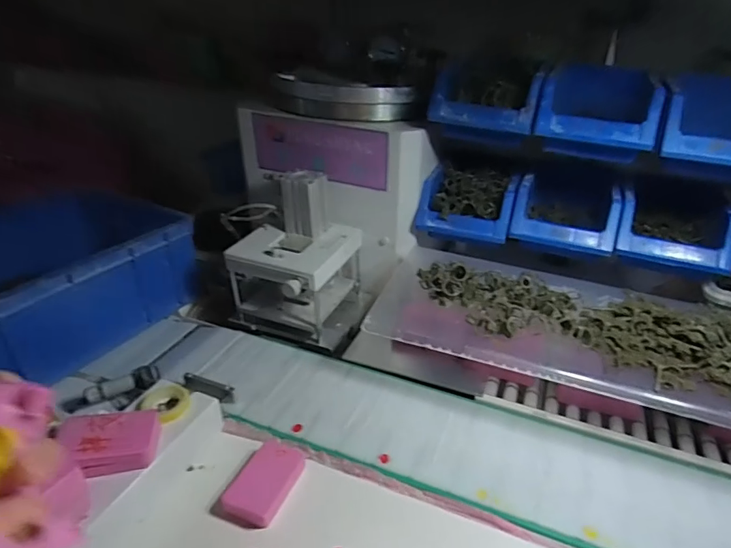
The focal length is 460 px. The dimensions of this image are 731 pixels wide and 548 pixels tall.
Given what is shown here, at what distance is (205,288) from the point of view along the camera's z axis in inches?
30.03

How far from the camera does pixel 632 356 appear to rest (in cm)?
41.0

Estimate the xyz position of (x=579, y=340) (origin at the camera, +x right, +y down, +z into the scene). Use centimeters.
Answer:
(21.1, 6.5, 43.0)

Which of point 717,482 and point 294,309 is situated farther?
point 294,309

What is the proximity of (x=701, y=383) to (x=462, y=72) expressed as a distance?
42.5cm

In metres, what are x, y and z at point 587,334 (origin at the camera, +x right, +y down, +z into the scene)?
(0.219, 0.059, 0.430)

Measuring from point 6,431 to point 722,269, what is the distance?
2.002 feet

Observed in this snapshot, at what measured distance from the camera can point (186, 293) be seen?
671mm

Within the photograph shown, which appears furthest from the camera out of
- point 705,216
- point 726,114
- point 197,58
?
point 197,58

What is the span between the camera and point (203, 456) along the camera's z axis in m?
0.454

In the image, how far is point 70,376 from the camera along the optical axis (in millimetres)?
552

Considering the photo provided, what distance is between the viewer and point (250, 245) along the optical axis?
592 mm

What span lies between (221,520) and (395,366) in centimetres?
34.5

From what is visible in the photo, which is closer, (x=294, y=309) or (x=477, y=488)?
(x=477, y=488)

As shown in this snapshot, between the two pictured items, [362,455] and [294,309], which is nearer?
[362,455]

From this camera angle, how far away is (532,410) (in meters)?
0.493

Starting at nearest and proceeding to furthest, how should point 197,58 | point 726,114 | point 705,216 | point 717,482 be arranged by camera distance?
1. point 717,482
2. point 726,114
3. point 705,216
4. point 197,58

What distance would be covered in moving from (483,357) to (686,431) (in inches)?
9.91

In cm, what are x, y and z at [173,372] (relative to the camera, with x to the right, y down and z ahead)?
(-21.4, 11.1, 53.9)

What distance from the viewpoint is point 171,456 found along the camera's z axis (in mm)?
448

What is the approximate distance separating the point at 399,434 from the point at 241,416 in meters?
0.167

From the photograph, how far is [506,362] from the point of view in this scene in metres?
0.430

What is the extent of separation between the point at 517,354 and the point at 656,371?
0.125 m
